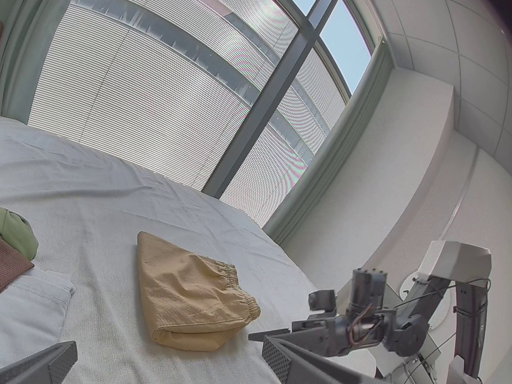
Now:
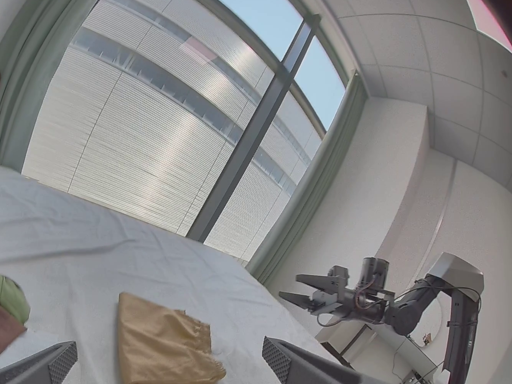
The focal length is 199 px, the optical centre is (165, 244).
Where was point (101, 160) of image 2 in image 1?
[110, 115]
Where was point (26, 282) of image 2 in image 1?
[33, 219]
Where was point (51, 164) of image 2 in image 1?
[58, 119]
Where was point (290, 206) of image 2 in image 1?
[304, 173]
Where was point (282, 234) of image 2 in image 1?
[296, 201]
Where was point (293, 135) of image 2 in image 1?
[312, 101]
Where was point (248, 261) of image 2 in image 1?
[263, 224]
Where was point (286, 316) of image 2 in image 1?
[303, 277]
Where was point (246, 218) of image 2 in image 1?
[259, 183]
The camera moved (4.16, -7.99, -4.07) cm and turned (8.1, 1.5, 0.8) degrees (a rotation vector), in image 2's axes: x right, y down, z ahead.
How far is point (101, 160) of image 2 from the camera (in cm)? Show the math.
Same point in image 1: (110, 115)
Lens distortion: too large to triangulate
Depth ≈ 115.8 cm
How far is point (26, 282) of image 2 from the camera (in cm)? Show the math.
Same point in image 1: (33, 219)
Lens distortion: too large to triangulate
Depth ≈ 38.8 cm
